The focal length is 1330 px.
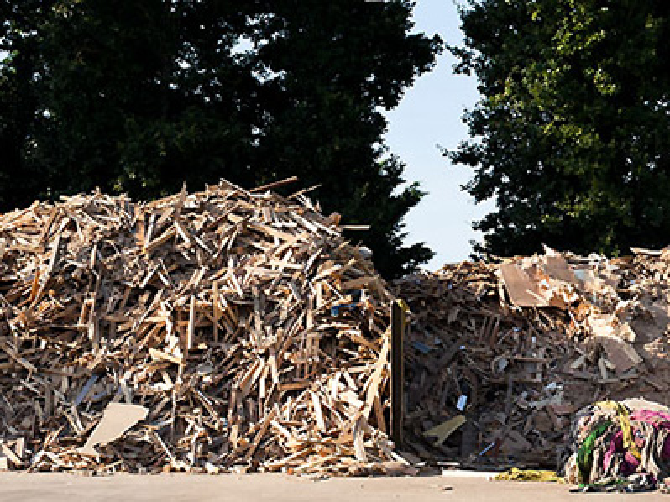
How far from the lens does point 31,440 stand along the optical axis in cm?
1321

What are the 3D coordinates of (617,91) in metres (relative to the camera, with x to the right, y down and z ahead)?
(5.39, -3.05, 25.43)

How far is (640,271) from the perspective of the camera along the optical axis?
1669cm

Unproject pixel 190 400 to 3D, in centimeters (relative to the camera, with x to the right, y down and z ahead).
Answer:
(-145, 150, 1328)

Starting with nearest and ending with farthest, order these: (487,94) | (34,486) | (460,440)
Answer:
(34,486) < (460,440) < (487,94)

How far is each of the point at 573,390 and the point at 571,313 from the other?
126 centimetres

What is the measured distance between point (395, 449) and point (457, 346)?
2.78 metres

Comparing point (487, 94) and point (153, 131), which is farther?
point (487, 94)

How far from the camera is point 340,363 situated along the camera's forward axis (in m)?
13.4

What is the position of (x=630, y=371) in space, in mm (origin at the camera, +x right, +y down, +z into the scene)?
(3244, 1327, 14618)

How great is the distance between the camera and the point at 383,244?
81.7 feet

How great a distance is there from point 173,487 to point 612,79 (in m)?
16.7

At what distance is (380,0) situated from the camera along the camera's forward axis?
85.3 feet

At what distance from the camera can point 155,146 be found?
23.4 meters

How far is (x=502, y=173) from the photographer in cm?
2784

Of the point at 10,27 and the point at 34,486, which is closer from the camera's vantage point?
the point at 34,486

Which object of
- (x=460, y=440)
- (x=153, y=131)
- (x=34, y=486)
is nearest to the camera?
(x=34, y=486)

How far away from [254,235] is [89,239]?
1.82m

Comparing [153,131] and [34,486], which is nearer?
[34,486]

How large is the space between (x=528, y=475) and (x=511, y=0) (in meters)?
16.8

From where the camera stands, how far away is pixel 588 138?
2534cm

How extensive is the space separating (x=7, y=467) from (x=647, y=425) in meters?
6.02

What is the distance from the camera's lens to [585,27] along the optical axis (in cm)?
2548
